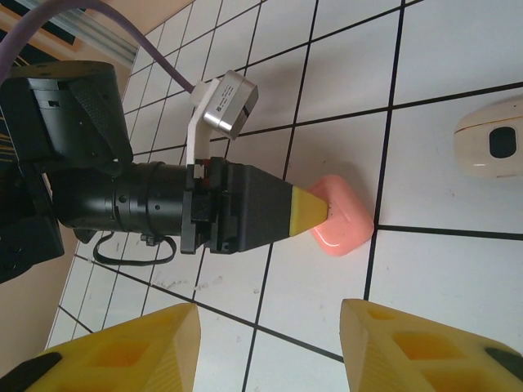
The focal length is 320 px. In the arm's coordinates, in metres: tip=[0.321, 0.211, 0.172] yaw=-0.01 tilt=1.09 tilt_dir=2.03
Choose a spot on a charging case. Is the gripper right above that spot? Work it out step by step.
Charging case: pixel (489, 134)
Where the gripper would land: (433, 335)
Gap right in the picture ≈ 0.064 m
Gap up in the picture ≈ 0.107 m
Picture right, in the arm's axes = (cos(yaw), sin(yaw)) = (cos(-0.01), sin(-0.01)) = (1.000, -0.010)
Picture up, in the arm's axes = (-sin(yaw), cos(yaw)) = (0.010, 1.000)
Move = gap right × picture right + gap up × picture up = 0.064 × (1.000, -0.010) + 0.107 × (0.010, 1.000) = (0.065, 0.106) m
New position = tip + move = (0.321, 0.211) + (0.065, 0.106) = (0.386, 0.317) m
Distance to move = √(0.065² + 0.106²) = 0.124 m
Lined up (within 0.02 m)? 0.124 ≥ 0.02, so no
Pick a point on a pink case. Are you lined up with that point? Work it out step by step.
Pink case: pixel (347, 228)
Where the gripper would land: (433, 335)
Gap right in the picture ≈ -0.037 m
Gap up in the picture ≈ 0.076 m
Picture right, in the arm's axes = (cos(yaw), sin(yaw)) = (cos(-0.01), sin(-0.01)) = (1.000, -0.010)
Picture up, in the arm's axes = (-sin(yaw), cos(yaw)) = (0.010, 1.000)
Move = gap right × picture right + gap up × picture up = -0.037 × (1.000, -0.010) + 0.076 × (0.010, 1.000) = (-0.036, 0.076) m
New position = tip + move = (0.321, 0.211) + (-0.036, 0.076) = (0.285, 0.287) m
Distance to move = √((-0.036)² + 0.076²) = 0.084 m
Lined up (within 0.02 m)? 0.084 ≥ 0.02, so no
